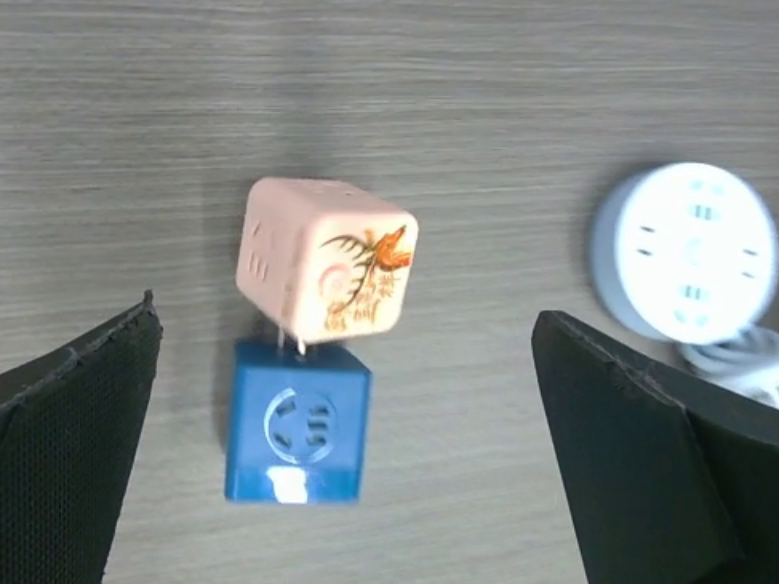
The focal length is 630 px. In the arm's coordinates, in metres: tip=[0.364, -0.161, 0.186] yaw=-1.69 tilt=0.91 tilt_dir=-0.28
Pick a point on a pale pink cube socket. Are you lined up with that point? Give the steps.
Pale pink cube socket: at (327, 248)
Spot straight below the gripper: (305, 294)
Offset right in the image ≈ 0.008 m
Offset up in the image ≈ 0.017 m
Image right, in the arm's axes = (cos(yaw), sin(yaw)) = (cos(-1.69), sin(-1.69)) = (-0.119, -0.993)
Image up, in the arm's axes = (-sin(yaw), cos(yaw)) = (0.993, -0.119)
Move = offset right × image right + offset up × image up = 0.008 × (-0.119, -0.993) + 0.017 × (0.993, -0.119) = (0.016, -0.010) m
Goal = tip + move = (0.364, -0.161) + (0.016, -0.010) = (0.380, -0.171) m
Distance to move = √(0.016² + (-0.010)²) = 0.019 m
Lined up (within 0.02 m)? 0.019 < 0.02, so yes
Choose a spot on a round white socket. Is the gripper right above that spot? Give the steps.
Round white socket: at (682, 248)
Spot straight below the gripper: (305, 294)
Offset right in the image ≈ 0.213 m
Offset up in the image ≈ 0.018 m
Image right, in the arm's axes = (cos(yaw), sin(yaw)) = (cos(-1.69), sin(-1.69)) = (-0.119, -0.993)
Image up, in the arm's axes = (-sin(yaw), cos(yaw)) = (0.993, -0.119)
Move = offset right × image right + offset up × image up = 0.213 × (-0.119, -0.993) + 0.018 × (0.993, -0.119) = (-0.007, -0.214) m
Goal = tip + move = (0.364, -0.161) + (-0.007, -0.214) = (0.357, -0.375) m
Distance to move = √((-0.007)² + (-0.214)²) = 0.214 m
Lined up (within 0.02 m)? 0.214 ≥ 0.02, so no
